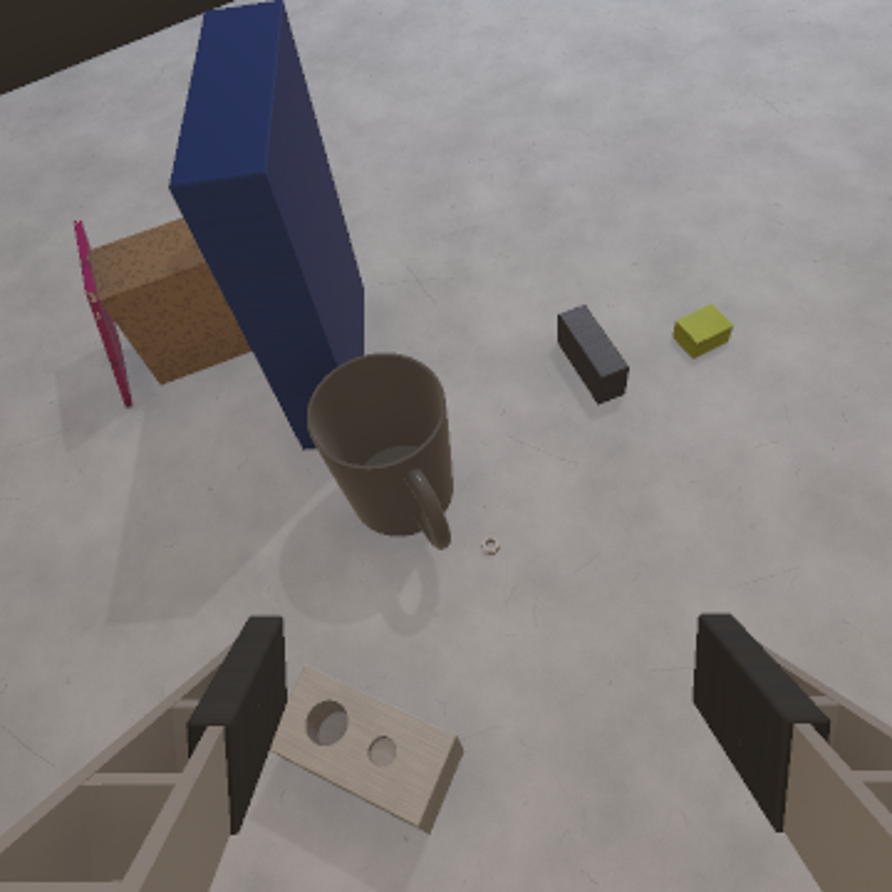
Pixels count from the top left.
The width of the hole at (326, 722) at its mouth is 2.1 centimeters.
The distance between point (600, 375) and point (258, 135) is 24.7 centimeters.
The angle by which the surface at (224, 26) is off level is 0 degrees.
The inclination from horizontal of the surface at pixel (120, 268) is 0 degrees.
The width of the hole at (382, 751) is 1.4 centimeters.
